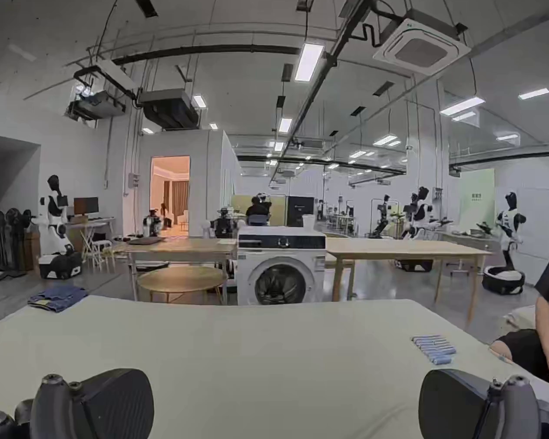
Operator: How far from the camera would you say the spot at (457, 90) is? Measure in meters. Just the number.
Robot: 5.66
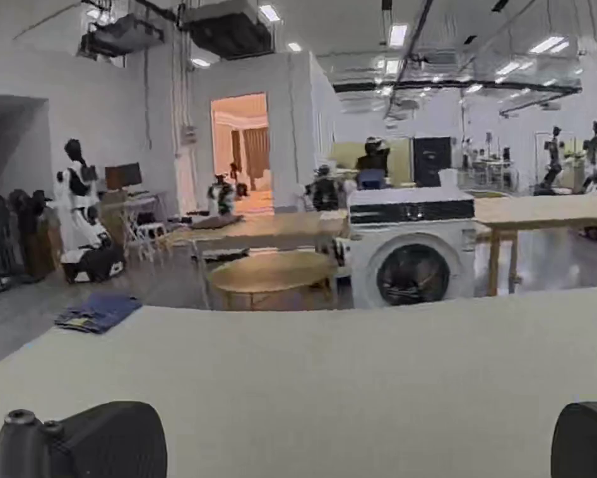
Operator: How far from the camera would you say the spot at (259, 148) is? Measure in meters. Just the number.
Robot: 6.64
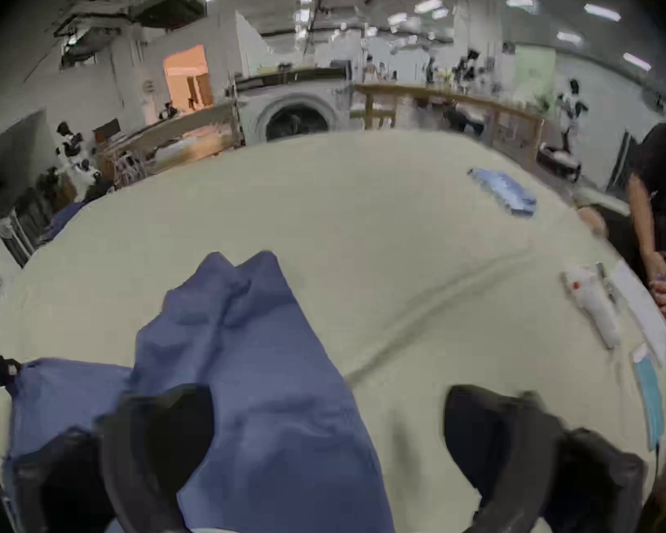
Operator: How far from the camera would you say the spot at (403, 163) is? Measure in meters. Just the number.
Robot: 0.48
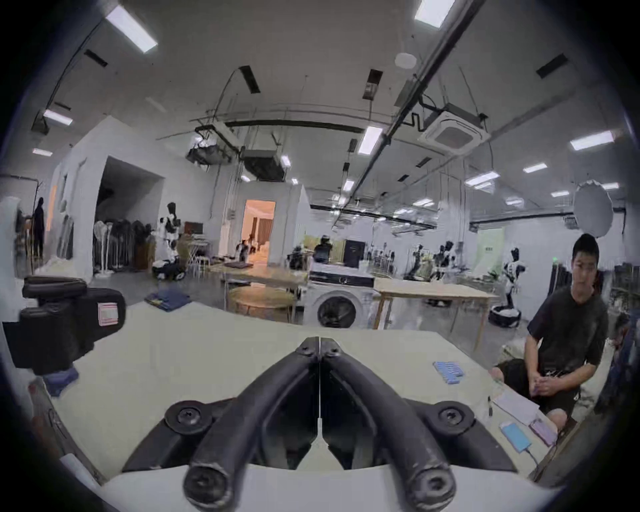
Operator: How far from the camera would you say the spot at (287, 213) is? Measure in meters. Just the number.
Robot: 6.38
